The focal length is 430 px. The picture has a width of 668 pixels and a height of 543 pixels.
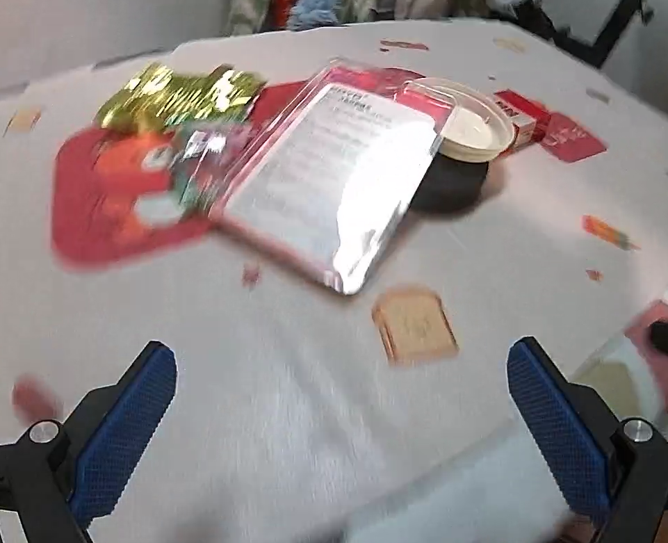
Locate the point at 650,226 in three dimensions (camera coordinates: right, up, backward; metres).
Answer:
(0.271, 0.030, -0.293)

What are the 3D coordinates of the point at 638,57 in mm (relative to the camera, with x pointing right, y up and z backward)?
(1004, 664, -1003)

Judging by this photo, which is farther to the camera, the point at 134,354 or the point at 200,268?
the point at 200,268

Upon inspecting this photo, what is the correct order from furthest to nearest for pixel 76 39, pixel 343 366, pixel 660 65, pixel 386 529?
pixel 660 65 → pixel 76 39 → pixel 343 366 → pixel 386 529

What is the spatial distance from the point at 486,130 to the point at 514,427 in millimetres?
221

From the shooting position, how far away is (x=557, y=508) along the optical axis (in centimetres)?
16.9

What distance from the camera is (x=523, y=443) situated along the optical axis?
0.18 meters

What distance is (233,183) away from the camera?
0.26 m

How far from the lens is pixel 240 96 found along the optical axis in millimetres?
332

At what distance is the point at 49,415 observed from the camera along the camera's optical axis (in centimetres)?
16.9

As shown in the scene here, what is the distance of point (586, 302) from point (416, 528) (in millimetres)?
173

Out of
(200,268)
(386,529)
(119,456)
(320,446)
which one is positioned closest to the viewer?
(119,456)

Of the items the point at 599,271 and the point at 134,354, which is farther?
the point at 599,271

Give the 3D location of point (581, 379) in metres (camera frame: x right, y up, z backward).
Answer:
(0.137, -0.064, -0.206)

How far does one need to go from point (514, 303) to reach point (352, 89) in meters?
0.18

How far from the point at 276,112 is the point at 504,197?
0.21m

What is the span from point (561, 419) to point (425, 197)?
20.9 centimetres

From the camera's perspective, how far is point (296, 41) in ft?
1.55

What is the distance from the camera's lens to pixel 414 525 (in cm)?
16.0

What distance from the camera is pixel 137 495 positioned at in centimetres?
15.5

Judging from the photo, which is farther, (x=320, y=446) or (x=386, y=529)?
(x=320, y=446)

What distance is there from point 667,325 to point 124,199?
32.8 cm

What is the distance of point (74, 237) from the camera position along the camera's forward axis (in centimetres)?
24.3
